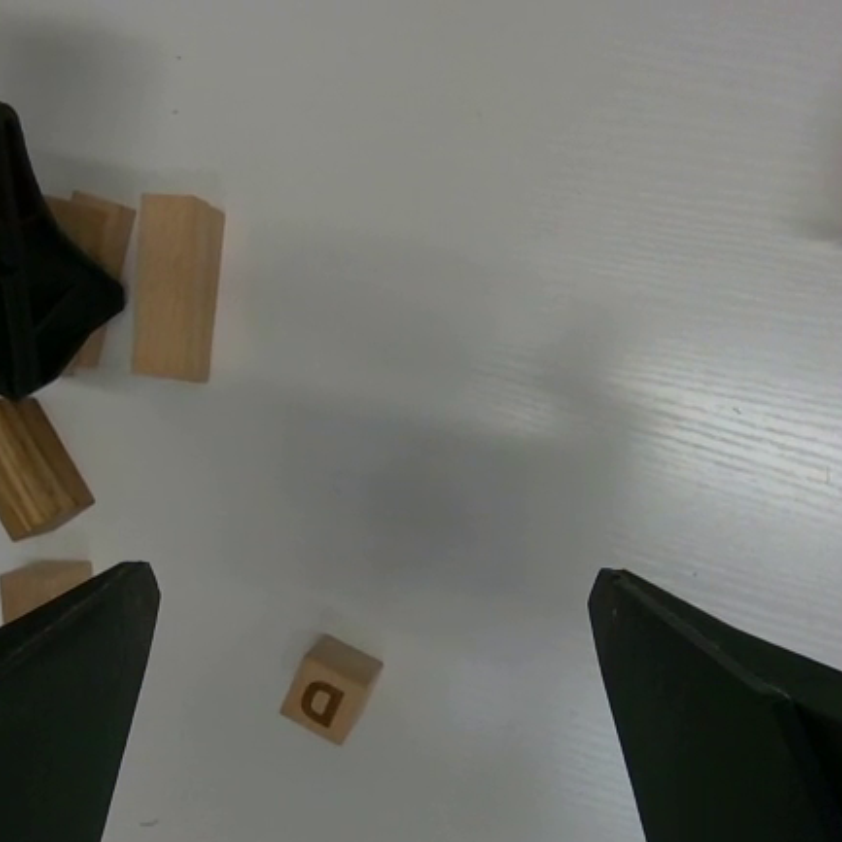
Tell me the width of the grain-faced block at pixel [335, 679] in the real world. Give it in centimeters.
3.1 cm.

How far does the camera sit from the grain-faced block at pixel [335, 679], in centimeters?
31.6 cm.

